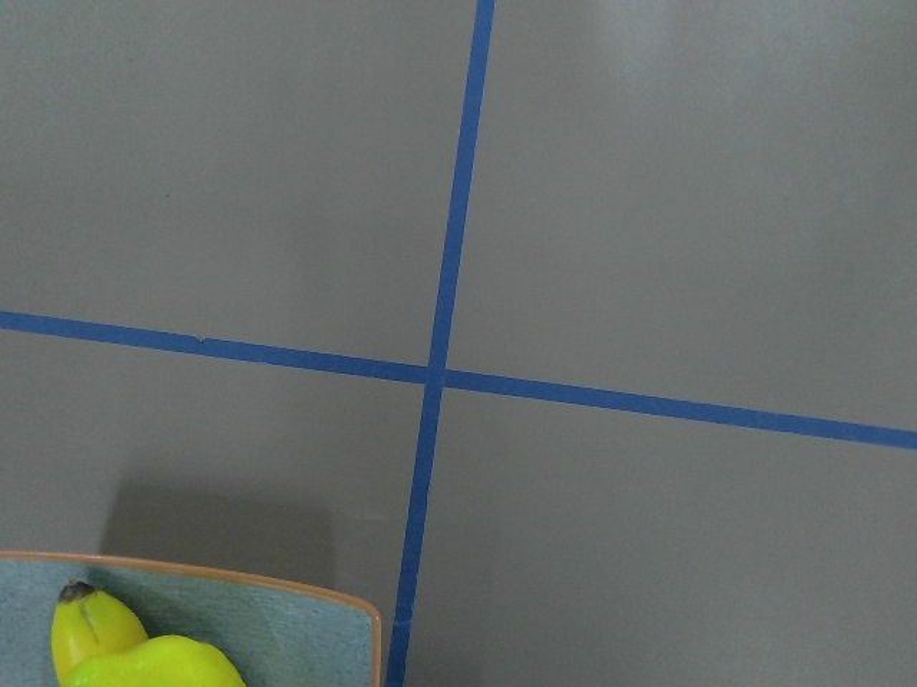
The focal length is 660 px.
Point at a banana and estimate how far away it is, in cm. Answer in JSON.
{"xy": [90, 626], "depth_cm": 30.2}
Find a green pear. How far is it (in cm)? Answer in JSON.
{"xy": [169, 659], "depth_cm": 29.9}
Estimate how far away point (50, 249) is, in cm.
37.7
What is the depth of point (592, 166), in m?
0.380
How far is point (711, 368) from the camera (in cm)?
37.6
